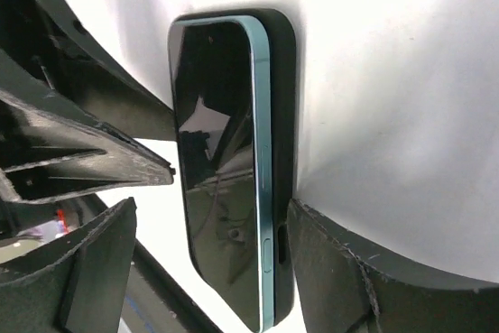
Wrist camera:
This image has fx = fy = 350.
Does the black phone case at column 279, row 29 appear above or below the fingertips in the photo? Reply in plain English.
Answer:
The black phone case at column 279, row 29 appears above the fingertips in the photo.
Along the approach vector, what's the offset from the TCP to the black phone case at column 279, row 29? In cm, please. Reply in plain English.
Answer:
The black phone case lies ahead of the gripper tips, along the gripper axis, by 3.6 cm.
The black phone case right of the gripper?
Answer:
Yes.
